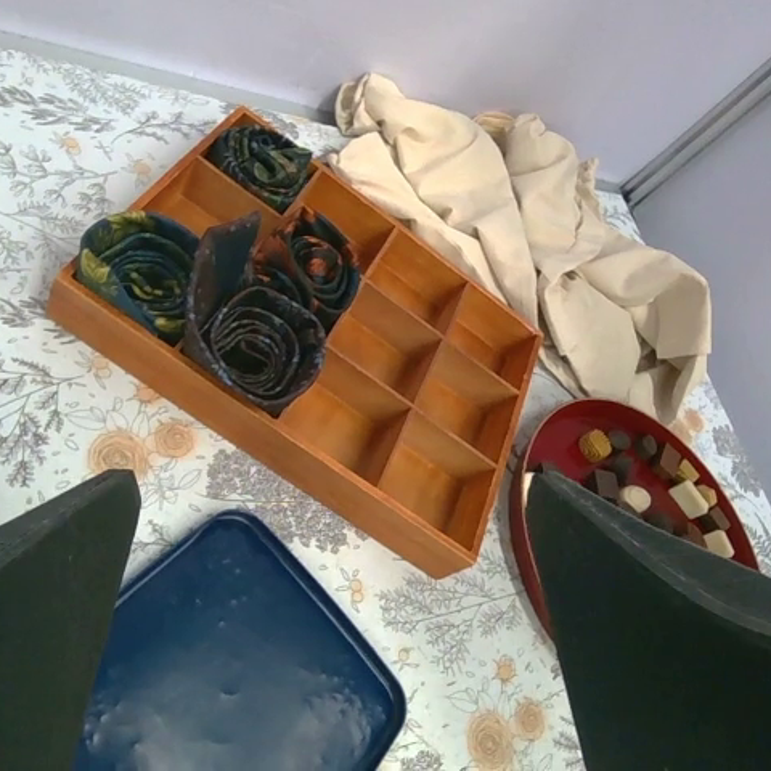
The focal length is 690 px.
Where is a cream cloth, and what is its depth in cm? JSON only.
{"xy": [482, 180], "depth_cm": 73.5}
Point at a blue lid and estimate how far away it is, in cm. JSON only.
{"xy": [246, 683], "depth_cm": 42.4}
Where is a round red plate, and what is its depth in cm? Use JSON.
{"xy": [591, 413], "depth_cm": 68.8}
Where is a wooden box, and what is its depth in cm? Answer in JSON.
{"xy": [387, 440], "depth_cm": 52.6}
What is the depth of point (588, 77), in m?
0.80
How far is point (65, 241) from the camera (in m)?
0.51
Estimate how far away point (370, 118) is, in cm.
71.8
